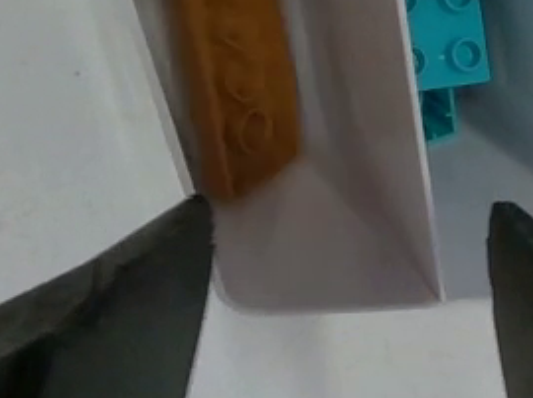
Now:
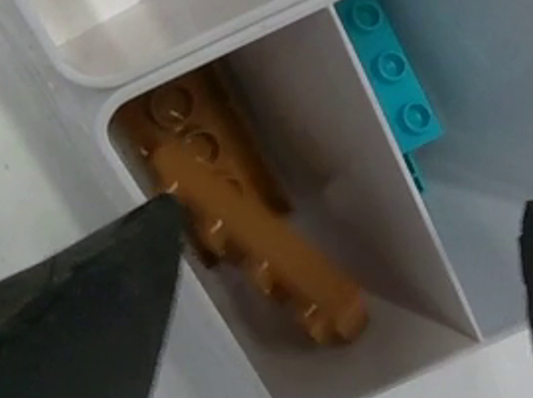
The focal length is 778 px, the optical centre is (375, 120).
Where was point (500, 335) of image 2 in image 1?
[464, 301]
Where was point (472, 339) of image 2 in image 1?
[435, 297]
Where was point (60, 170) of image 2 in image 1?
out of view
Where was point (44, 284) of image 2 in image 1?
on the gripper
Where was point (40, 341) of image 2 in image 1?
on the gripper
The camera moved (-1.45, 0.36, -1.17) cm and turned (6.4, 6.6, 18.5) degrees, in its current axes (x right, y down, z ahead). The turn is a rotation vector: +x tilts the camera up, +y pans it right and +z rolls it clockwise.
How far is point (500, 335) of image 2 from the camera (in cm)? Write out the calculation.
Match in image 1: (464, 301)
Lens distortion: small
With the camera's turn undone = (464, 301) rotated by (-6.4, -6.6, -18.5) degrees = (445, 367)
Parallax in x = 445 - 500 = -55 px
Pixels from centre = 445 - 375 = 70 px
Depth = (focal length × move right - pixels from centre × move ahead) / parallax = (778 × (-1.45) - 70 × (-1.17)) / (-55) = (-1128.1 - (-81.9)) / (-55) = -1046.2 / (-55) = 19.0 cm
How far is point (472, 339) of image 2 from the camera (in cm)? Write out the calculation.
Match in image 1: (435, 297)
Lens distortion: small
With the camera's turn undone = (435, 297) rotated by (-6.4, -6.6, -18.5) degrees = (416, 373)
Parallax in x = 416 - 472 = -56 px
Pixels from centre = 416 - 375 = 41 px
Depth = (focal length × move right - pixels from centre × move ahead) / parallax = (778 × (-1.45) - 41 × (-1.17)) / (-56) = (-1128.1 - (-47.97)) / (-56) = -1080.13 / (-56) = 19.3 cm
